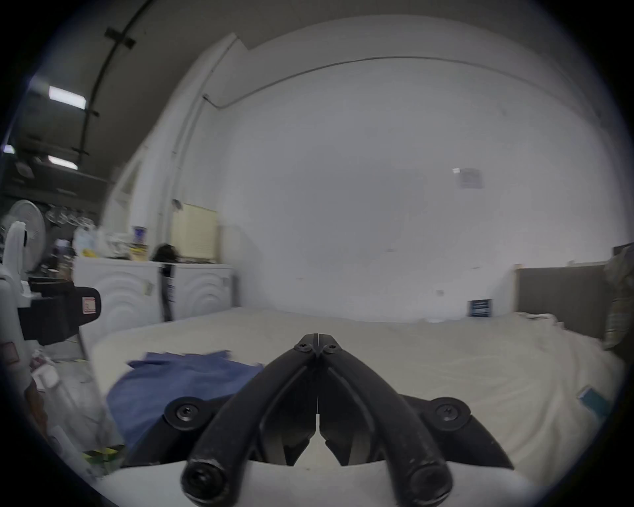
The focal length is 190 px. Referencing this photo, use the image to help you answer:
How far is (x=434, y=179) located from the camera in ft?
3.513

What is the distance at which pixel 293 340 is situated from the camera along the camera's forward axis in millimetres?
771

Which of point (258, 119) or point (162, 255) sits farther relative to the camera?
point (258, 119)

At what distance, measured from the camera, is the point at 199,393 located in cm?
31.6

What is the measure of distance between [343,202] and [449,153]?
35.87 inches

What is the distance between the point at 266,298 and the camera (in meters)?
1.482

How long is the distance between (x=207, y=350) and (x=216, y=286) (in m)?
0.812

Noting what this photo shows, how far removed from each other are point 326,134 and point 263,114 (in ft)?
3.116

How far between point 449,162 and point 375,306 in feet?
3.807

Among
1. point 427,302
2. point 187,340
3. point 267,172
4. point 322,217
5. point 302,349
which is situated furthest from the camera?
point 267,172

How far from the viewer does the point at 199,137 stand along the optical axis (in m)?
1.859

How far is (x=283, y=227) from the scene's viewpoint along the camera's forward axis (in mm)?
1469

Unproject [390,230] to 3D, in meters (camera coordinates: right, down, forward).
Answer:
(0.485, -0.150, 1.171)

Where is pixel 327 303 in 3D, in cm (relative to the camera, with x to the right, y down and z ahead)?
(7.2, 35.0, 128.8)

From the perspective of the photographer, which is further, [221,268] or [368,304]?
[221,268]

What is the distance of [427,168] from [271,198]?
1.260 meters

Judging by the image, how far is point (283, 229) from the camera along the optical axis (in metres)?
1.468

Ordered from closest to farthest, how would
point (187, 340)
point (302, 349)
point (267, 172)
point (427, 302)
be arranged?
point (302, 349) → point (187, 340) → point (427, 302) → point (267, 172)

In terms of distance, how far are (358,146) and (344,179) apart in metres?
0.305

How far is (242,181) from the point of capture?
5.525 feet

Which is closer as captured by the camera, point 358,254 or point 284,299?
point 358,254

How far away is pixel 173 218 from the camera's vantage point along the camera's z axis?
132.3 centimetres

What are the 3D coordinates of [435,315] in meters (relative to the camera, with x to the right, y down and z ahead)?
(0.763, 0.400, 1.012)
